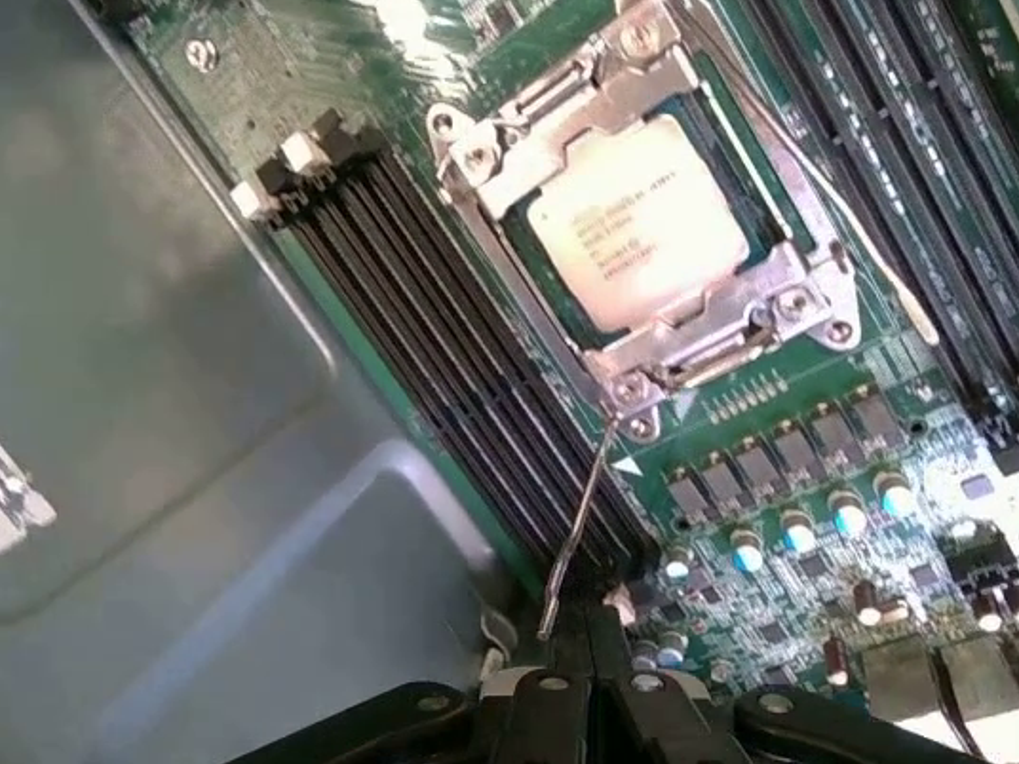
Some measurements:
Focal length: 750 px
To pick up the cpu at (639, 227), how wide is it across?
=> roughly 0.042 meters
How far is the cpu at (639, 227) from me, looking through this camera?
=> roughly 0.177 meters
